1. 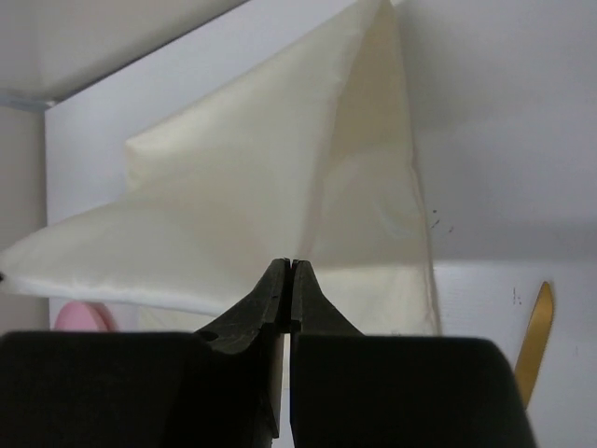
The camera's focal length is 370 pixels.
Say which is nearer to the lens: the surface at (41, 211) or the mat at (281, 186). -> the mat at (281, 186)
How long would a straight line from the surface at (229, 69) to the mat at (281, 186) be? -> approximately 7 inches
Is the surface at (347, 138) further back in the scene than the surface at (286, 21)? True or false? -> false
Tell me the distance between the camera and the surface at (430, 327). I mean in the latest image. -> approximately 13 inches
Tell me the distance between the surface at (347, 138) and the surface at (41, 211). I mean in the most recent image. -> approximately 30 inches
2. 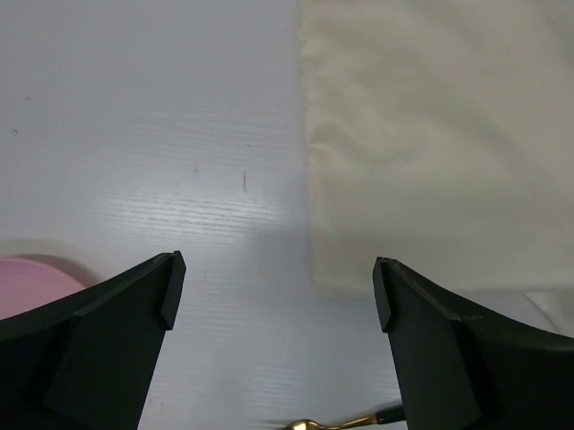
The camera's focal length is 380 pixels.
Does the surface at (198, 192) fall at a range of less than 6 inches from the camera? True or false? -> false
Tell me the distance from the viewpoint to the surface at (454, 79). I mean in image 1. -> approximately 13 inches
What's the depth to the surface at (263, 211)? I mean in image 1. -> approximately 16 inches
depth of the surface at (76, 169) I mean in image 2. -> approximately 14 inches
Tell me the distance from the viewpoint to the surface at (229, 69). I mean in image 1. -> approximately 19 inches
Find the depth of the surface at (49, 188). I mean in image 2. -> approximately 14 inches
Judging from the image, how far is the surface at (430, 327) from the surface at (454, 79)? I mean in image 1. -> approximately 9 inches
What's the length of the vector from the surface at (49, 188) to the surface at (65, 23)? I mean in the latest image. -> approximately 6 inches
